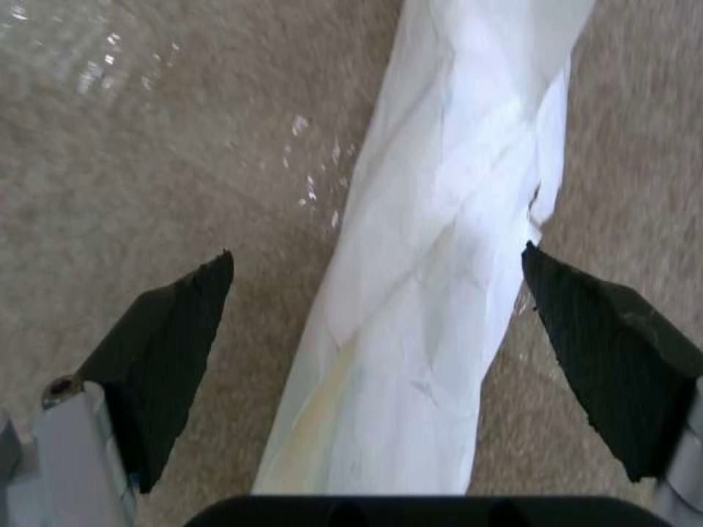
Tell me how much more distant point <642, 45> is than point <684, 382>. 15.6 centimeters
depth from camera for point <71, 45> 19.2 centimeters
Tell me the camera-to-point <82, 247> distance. 17.4 centimeters
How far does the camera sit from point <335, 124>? 19.8 centimeters
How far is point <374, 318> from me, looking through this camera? 14.8 centimeters
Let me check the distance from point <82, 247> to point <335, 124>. 13.5 centimeters
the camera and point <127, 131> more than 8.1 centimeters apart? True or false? true
